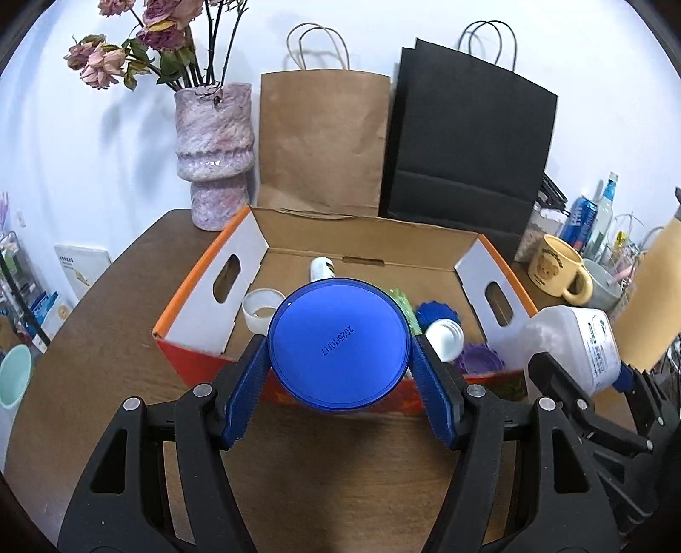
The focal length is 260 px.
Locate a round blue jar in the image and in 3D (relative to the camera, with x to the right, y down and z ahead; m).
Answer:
[339, 345], at (0.001, 0.033, 0.111)

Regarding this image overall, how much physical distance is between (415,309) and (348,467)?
7.67 inches

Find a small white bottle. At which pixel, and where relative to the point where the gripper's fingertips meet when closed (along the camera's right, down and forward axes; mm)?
[321,268], offset (-19, -36, 166)

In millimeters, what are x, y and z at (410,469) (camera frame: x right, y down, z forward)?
(55, 152, 151)

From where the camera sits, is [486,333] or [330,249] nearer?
[486,333]

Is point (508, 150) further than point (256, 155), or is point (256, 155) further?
point (256, 155)

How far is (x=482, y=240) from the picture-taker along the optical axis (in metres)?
0.320

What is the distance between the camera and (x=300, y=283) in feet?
1.037

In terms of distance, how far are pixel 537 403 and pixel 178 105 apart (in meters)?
0.457

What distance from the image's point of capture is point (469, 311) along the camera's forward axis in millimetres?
301

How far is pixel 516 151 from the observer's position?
0.974 ft

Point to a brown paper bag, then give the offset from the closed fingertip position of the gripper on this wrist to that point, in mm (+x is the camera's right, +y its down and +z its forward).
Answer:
(324, 141), offset (-21, -227, 227)

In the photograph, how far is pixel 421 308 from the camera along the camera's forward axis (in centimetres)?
27.8

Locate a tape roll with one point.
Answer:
[262,313]

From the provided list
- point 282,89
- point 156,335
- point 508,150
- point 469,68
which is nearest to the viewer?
point 156,335

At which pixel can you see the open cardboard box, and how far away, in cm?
[204, 277], 21.6 cm

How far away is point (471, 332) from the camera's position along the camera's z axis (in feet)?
0.892

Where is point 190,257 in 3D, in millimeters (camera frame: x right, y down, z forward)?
(-215, -17, 338)

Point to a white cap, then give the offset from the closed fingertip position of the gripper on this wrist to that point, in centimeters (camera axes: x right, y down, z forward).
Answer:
(445, 336), offset (10.3, 2.9, 10.0)

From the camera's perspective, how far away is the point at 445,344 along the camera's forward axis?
0.749ft

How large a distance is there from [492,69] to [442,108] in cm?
10.9

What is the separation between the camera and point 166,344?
0.474 feet

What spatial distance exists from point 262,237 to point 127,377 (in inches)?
9.77
